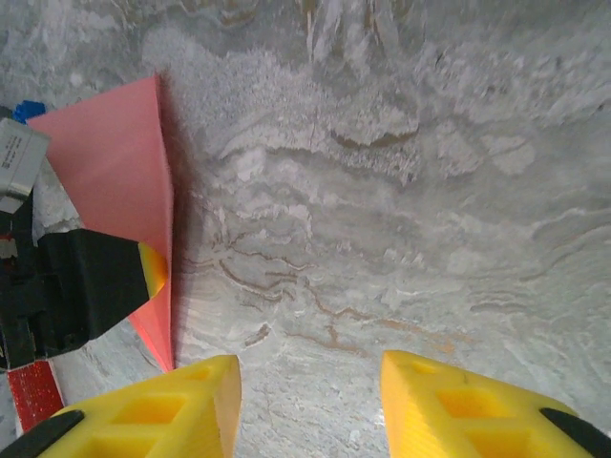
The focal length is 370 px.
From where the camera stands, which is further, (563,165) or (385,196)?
(385,196)

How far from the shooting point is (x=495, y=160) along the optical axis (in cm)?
12.1

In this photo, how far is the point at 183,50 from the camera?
0.235 meters

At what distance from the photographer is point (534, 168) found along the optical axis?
0.114 metres

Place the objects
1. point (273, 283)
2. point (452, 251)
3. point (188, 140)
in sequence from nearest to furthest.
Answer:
1. point (452, 251)
2. point (273, 283)
3. point (188, 140)

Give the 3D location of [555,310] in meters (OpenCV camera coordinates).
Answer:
(0.076, 0.025, 0.112)

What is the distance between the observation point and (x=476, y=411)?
0.237ft

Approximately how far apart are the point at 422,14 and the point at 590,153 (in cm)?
7.4

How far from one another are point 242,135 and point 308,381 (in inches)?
5.15

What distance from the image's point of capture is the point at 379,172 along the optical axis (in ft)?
0.489

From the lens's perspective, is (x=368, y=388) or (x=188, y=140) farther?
(x=188, y=140)

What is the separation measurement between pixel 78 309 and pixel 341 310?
140 mm

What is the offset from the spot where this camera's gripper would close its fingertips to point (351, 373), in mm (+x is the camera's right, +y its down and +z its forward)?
(19, 28, 69)

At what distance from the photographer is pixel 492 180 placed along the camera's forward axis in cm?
12.2

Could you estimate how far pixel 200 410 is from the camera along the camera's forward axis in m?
0.065

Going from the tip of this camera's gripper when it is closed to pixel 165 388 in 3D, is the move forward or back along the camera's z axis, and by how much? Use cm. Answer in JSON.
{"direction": "back", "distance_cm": 2.1}

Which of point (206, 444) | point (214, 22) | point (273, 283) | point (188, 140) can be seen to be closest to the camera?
point (206, 444)

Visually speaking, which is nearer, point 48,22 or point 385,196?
point 385,196

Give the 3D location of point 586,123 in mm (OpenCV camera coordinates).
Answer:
(80, -30, 105)

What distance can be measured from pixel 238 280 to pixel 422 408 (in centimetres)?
15.8

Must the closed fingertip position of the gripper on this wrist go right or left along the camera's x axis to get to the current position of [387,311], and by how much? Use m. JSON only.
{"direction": "right", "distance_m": 0.031}

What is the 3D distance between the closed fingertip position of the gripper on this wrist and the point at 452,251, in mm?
69

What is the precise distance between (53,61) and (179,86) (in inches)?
10.34

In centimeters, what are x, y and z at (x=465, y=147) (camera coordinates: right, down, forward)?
(5.4, -2.8, 12.7)

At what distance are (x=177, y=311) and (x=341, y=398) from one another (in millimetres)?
139

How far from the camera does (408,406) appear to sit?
0.070 m

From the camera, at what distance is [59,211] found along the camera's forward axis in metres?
0.409
